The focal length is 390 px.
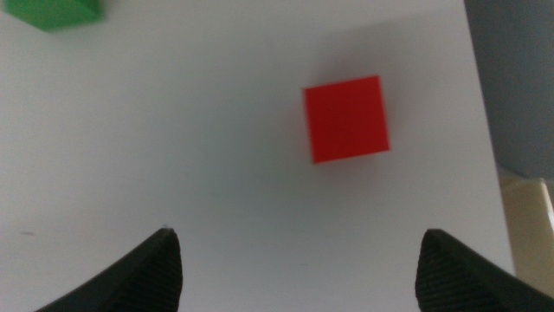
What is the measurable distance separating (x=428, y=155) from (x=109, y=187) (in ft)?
0.799

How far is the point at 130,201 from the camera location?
1.003 feet

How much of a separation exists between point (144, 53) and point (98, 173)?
0.101 meters

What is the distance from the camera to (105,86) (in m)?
0.309

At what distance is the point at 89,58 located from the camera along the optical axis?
31.0 cm

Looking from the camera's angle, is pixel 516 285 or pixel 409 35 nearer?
pixel 516 285

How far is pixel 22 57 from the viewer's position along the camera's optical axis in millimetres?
315

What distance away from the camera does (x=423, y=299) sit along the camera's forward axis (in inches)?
4.46

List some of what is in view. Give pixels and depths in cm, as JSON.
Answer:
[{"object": "red cube", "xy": [346, 119], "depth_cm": 24.2}]

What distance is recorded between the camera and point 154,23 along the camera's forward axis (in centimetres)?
30.6

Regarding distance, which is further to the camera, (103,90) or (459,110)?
(103,90)

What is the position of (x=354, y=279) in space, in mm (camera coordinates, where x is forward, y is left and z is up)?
(291, -62, -90)

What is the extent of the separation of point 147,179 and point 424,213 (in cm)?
21.0

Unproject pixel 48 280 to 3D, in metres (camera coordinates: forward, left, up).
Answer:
(0.311, 0.176, -0.097)

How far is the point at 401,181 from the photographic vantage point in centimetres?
28.9

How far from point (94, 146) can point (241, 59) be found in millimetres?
134

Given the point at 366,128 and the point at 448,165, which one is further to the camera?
the point at 448,165

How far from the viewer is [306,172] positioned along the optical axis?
29.5 cm
